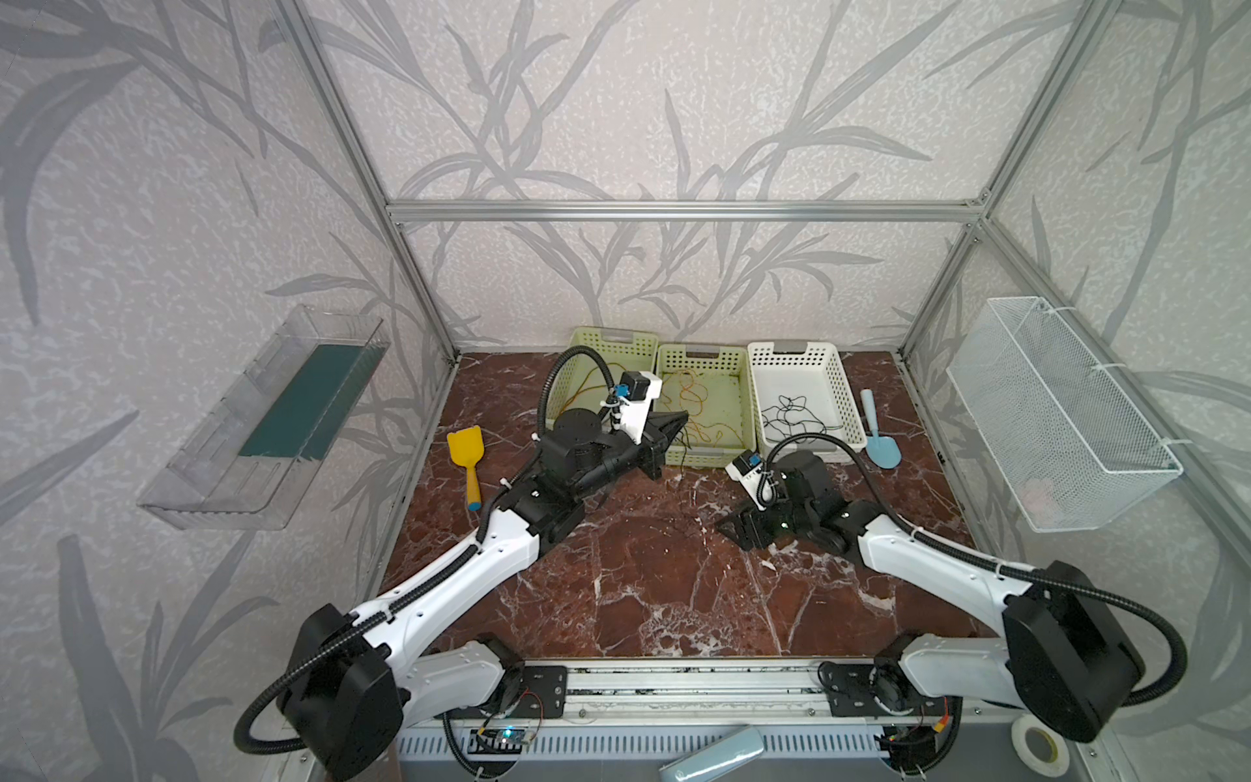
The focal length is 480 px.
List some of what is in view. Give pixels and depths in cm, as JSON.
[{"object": "pink object in mesh basket", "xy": [1039, 495], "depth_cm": 74.3}, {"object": "yellow plastic scoop", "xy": [467, 445], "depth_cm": 104.2}, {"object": "white wire mesh basket", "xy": [1059, 461], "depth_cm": 78.7}]
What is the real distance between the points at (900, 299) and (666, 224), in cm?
60.7
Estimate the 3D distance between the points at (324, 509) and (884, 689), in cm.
93.1
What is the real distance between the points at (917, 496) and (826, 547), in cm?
45.4
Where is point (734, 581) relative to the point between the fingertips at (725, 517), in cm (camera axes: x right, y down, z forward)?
1.9, 12.0, 1.8
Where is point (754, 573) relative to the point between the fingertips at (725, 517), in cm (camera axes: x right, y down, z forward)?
5.6, 11.0, 2.7
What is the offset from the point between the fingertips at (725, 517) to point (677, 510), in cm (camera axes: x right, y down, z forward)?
-8.0, 1.3, 10.5
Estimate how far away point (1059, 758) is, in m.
0.693
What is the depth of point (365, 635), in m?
0.412
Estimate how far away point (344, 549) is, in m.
0.866
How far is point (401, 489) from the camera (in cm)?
104.1
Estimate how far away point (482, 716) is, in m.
0.726
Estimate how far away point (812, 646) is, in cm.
79.9
